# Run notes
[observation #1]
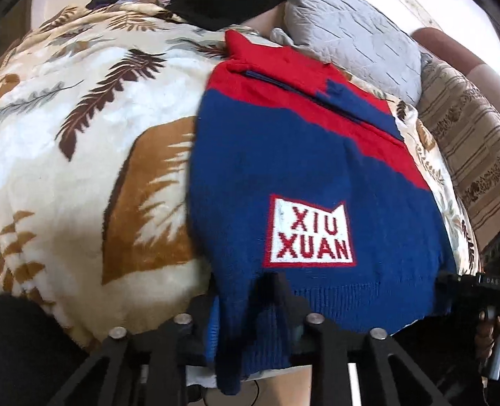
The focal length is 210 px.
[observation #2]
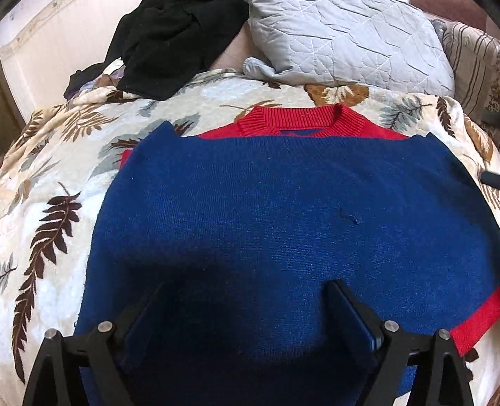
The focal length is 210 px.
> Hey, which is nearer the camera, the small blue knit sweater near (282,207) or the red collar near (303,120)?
The small blue knit sweater
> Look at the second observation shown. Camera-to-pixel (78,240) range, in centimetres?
14.6cm
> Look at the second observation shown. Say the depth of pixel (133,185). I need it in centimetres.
14.2cm
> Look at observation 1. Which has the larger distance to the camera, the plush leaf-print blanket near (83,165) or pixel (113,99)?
Pixel (113,99)
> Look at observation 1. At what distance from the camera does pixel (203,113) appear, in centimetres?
17.1cm
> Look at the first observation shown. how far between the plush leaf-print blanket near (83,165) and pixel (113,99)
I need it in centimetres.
8.0cm
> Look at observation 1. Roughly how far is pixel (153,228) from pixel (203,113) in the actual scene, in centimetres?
11.1cm
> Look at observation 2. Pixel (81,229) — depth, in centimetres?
15.3cm
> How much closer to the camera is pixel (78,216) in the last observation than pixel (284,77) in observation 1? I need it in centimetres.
9.2cm
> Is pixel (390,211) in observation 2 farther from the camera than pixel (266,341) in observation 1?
Yes
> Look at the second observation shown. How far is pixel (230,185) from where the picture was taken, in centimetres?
14.6cm
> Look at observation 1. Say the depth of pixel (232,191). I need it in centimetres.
13.5cm
